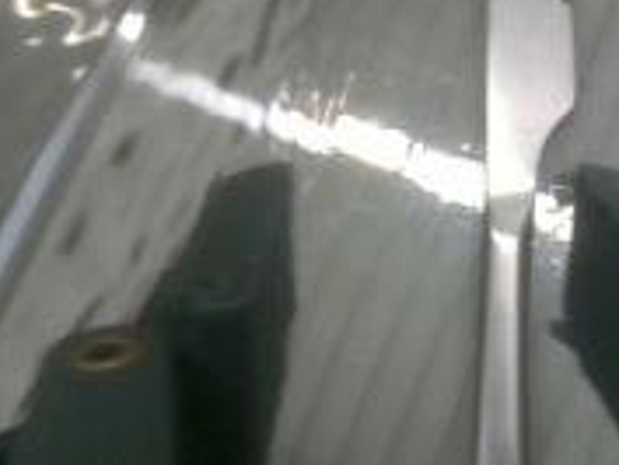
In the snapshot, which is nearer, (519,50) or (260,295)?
(260,295)

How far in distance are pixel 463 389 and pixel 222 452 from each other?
10.9 centimetres

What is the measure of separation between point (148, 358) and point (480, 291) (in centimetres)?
11.9

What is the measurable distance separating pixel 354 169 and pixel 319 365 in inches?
1.88

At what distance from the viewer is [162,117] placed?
141 mm

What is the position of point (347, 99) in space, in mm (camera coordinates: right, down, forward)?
(10, -34, 191)

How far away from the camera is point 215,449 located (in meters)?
0.08

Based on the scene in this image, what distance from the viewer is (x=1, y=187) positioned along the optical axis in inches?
7.54

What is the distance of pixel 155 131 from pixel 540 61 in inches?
3.88

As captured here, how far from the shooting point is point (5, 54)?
0.17 metres

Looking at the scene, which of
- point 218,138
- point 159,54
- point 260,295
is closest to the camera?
point 260,295

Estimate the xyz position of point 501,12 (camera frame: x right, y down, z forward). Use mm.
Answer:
(49, -56, 188)

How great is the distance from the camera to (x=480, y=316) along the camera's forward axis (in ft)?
0.58

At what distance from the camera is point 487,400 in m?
0.17

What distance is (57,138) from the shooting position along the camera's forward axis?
200mm

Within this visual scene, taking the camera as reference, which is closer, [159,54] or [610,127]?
[159,54]

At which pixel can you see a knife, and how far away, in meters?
[522,103], 0.181 meters

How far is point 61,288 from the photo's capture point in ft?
0.44
